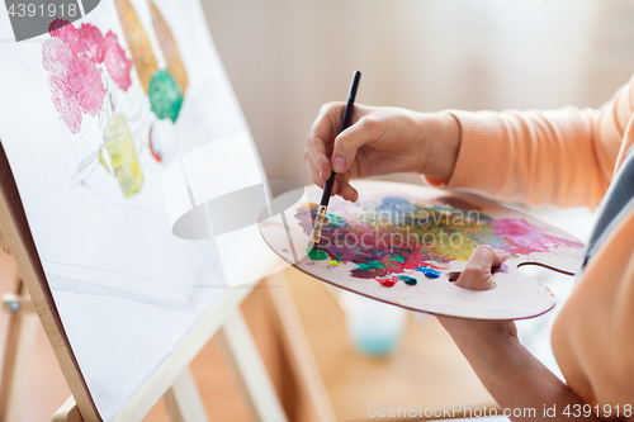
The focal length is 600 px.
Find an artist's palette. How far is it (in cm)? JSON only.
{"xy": [420, 247], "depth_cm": 60.3}
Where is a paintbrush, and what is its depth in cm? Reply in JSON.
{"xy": [332, 172], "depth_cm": 64.2}
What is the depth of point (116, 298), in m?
0.554
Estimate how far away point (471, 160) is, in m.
0.727
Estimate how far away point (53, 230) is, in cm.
49.8
